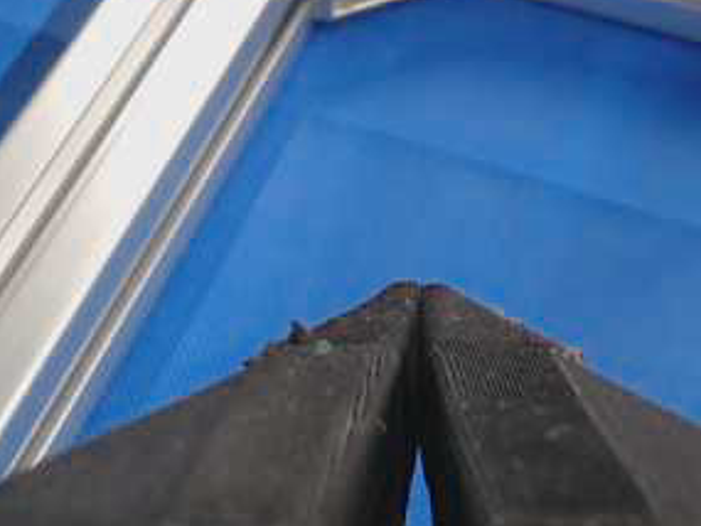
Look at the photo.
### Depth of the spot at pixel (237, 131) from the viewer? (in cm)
30.7 cm

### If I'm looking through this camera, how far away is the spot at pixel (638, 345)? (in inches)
11.1 in

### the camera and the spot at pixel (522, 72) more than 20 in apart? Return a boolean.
false

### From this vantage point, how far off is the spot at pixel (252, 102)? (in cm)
31.2 cm

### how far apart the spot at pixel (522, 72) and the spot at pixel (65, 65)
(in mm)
97 mm

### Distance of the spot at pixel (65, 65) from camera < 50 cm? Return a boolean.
true

